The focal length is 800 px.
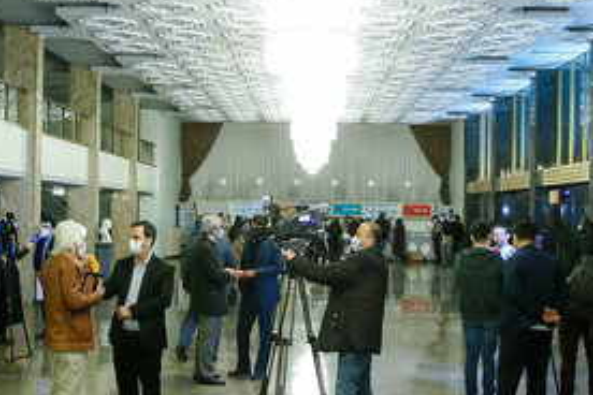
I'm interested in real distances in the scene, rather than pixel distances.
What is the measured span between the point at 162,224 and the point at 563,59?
15.8m

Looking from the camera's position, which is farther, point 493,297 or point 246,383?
point 246,383

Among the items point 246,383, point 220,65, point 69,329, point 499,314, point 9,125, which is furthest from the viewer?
point 220,65

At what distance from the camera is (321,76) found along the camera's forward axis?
8181 mm

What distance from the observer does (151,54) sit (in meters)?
16.8

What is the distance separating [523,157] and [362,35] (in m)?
8.53

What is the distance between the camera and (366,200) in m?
30.3

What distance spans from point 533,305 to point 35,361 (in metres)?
5.57

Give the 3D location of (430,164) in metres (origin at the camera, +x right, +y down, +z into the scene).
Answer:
(5.11, -1.26, 30.48)

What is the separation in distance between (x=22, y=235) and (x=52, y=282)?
10641 mm

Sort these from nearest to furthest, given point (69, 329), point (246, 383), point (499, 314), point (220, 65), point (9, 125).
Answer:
1. point (69, 329)
2. point (499, 314)
3. point (246, 383)
4. point (9, 125)
5. point (220, 65)

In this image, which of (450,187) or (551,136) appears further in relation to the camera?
(450,187)

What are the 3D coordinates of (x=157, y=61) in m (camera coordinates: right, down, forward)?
(-2.99, -2.95, 17.45)

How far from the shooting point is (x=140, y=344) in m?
5.41

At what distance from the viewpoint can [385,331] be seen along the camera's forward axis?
36.9 ft

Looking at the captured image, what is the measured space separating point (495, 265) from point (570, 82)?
1250 centimetres

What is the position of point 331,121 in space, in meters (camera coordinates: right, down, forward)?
(0.58, -1.23, 12.97)

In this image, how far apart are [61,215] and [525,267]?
2264 cm

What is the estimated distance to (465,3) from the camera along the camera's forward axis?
11.9 metres

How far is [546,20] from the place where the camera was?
13.2 m

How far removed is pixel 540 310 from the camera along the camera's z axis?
19.6 feet

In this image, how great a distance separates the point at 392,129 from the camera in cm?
3057

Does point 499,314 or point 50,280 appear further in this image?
point 499,314
